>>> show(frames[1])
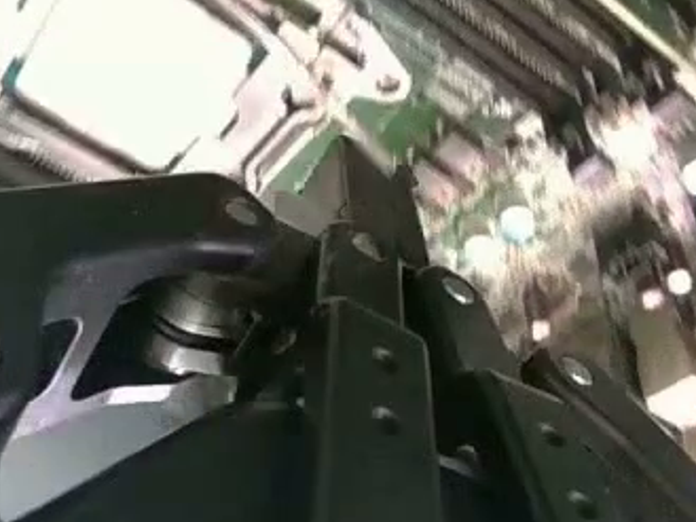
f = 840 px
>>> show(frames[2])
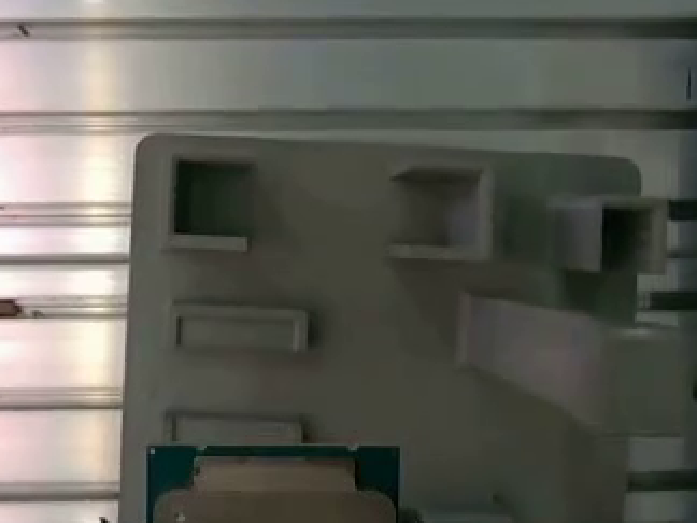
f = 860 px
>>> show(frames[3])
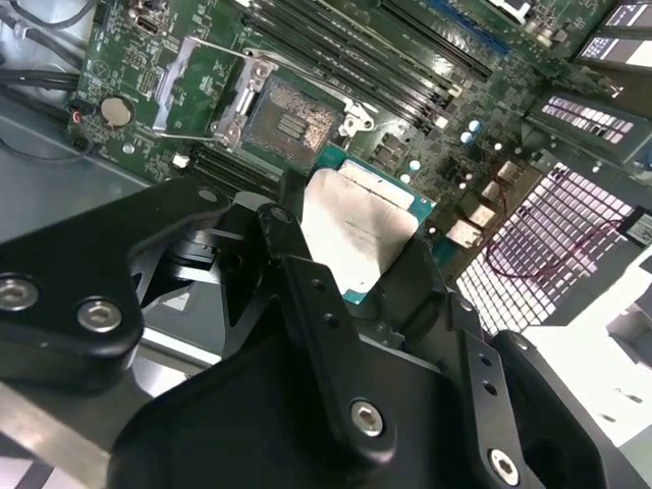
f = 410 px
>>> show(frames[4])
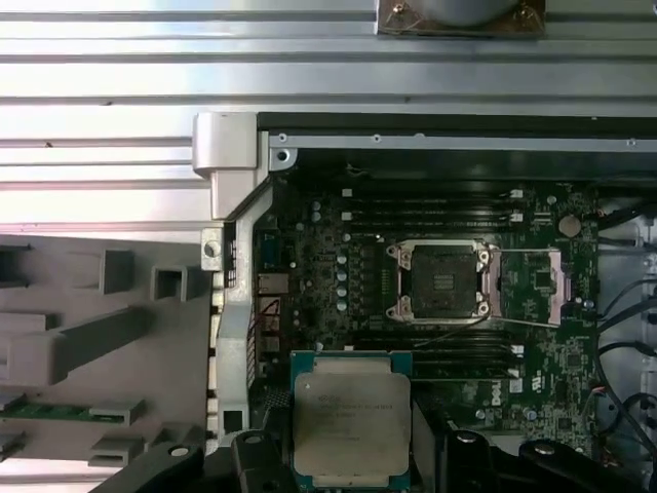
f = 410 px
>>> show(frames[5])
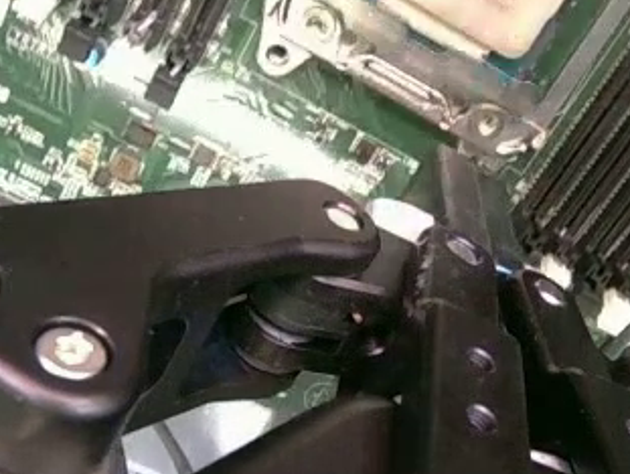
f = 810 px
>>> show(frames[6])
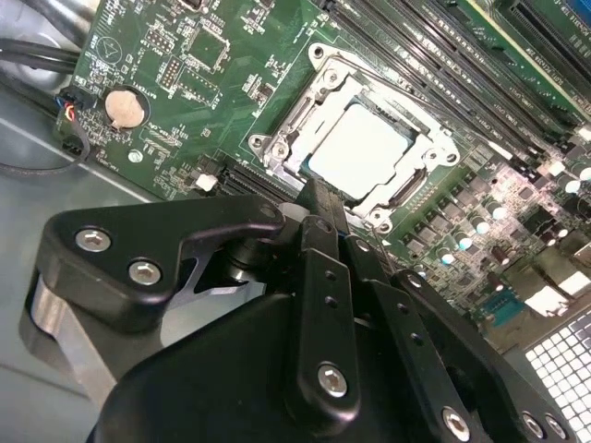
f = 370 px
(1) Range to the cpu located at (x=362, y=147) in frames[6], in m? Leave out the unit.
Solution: 0.198
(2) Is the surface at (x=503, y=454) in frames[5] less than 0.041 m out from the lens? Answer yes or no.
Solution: No.
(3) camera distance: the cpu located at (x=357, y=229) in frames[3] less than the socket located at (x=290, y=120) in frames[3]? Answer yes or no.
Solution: Yes.
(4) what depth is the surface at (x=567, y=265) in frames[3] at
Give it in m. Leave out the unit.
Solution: 0.221
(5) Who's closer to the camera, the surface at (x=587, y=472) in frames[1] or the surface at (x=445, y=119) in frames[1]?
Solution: surface at (x=587, y=472) in frames[1]
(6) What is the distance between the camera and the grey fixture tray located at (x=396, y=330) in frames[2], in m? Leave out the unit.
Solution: 0.371
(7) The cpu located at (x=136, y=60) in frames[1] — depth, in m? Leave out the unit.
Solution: 0.176
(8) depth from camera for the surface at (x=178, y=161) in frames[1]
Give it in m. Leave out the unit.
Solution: 0.196
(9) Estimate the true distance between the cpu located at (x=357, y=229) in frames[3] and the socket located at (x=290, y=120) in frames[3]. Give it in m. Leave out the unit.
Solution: 0.167
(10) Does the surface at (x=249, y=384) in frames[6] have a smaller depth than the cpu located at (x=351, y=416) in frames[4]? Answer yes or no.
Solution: Yes.
